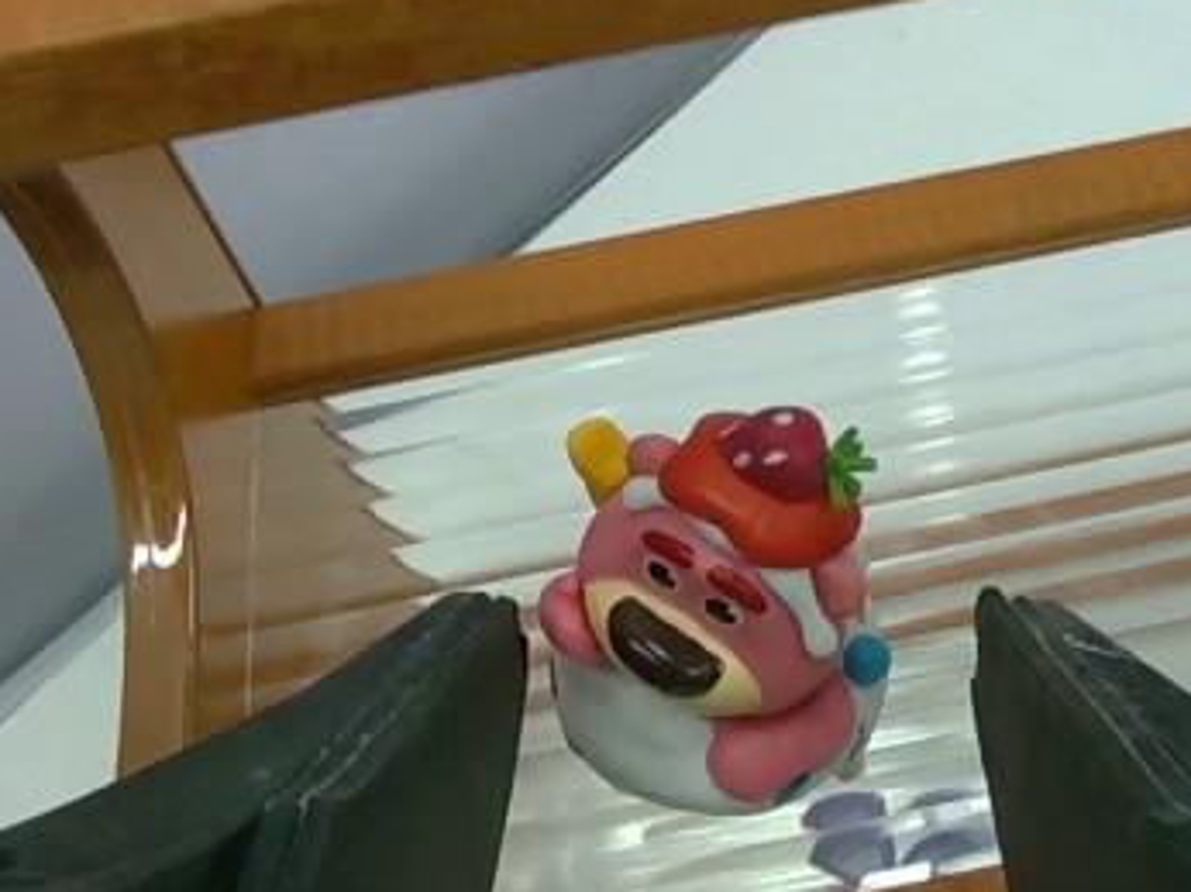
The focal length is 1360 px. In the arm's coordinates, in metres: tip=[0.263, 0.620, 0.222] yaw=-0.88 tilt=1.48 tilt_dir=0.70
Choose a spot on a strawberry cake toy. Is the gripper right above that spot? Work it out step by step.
Strawberry cake toy: at (717, 669)
Spot straight below the gripper: (727, 569)
Offset right in the picture ≈ -0.001 m
Offset up in the picture ≈ -0.014 m
Picture right, in the arm's axes = (cos(yaw), sin(yaw)) = (cos(-0.88), sin(-0.88)) = (0.637, -0.771)
Picture up, in the arm's axes = (-sin(yaw), cos(yaw)) = (0.771, 0.637)
Move = offset right × picture right + offset up × picture up = -0.001 × (0.637, -0.771) + (-0.014) × (0.771, 0.637) = (-0.011, -0.008) m
Goal = tip + move = (0.263, 0.620) + (-0.011, -0.008) = (0.252, 0.612) m
Length of the move = √((-0.011)² + (-0.008)²) = 0.014 m
Lined up (within 0.02 m)? 0.014 < 0.02, so yes
